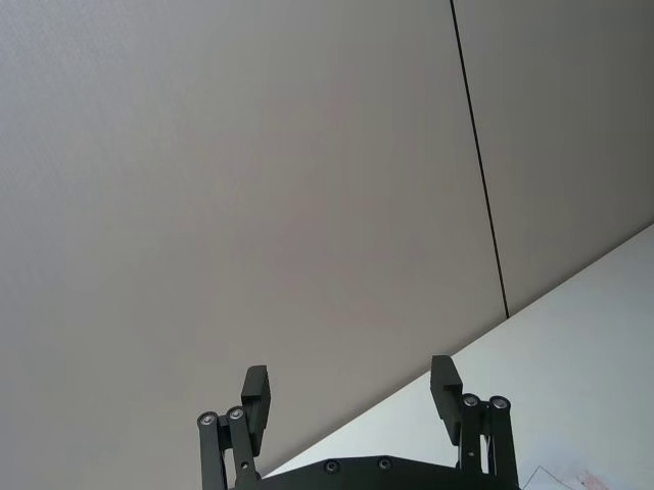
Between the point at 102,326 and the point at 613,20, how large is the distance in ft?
2.507

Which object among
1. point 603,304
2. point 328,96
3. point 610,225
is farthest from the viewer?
point 610,225

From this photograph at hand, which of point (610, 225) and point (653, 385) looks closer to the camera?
point (653, 385)

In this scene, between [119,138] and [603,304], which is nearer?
[119,138]

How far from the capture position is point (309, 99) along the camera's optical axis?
39.7 cm

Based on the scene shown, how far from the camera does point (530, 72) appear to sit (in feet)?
1.713

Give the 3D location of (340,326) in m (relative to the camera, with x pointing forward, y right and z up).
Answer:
(0.464, 0.017, -0.091)

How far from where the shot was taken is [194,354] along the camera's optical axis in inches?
15.53

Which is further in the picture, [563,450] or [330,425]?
[330,425]

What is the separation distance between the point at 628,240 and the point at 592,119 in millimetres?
228

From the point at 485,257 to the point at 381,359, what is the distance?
19.9 centimetres

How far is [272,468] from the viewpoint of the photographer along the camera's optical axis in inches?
18.11

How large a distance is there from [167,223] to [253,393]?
0.240 metres

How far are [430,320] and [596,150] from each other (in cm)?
38.1

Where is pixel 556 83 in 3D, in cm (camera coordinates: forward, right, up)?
(54.7, 31.6, 22.5)

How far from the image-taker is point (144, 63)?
330 millimetres

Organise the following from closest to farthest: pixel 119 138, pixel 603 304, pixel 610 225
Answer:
pixel 119 138 < pixel 603 304 < pixel 610 225

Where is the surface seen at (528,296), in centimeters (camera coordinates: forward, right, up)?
(60.0, 30.4, -7.5)

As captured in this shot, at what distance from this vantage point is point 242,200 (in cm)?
38.6

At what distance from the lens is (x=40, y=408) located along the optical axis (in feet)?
1.128

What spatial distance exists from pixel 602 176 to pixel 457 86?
333 millimetres

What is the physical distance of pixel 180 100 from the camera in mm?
347

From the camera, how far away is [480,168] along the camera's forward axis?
0.516m
